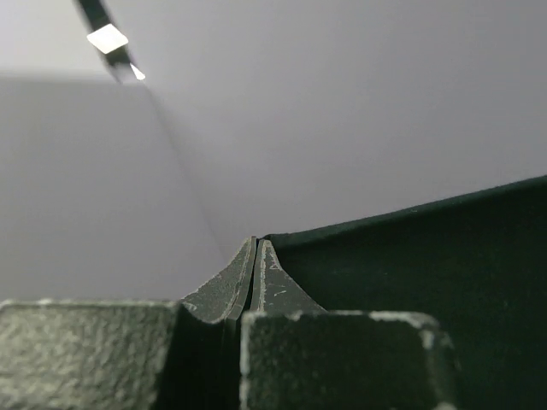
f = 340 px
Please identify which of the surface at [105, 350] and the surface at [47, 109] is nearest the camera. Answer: The surface at [105, 350].
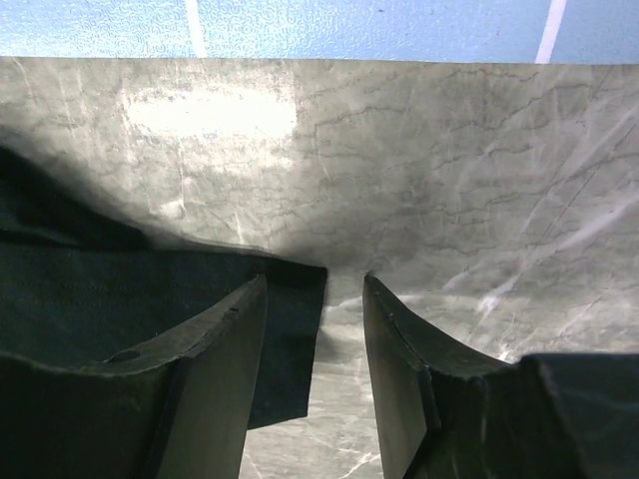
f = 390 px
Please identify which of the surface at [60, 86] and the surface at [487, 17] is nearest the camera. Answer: The surface at [487, 17].
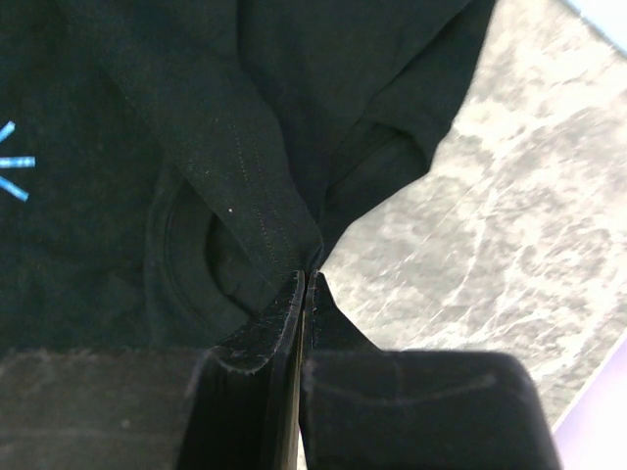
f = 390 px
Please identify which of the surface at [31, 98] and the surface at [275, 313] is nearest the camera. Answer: The surface at [275, 313].
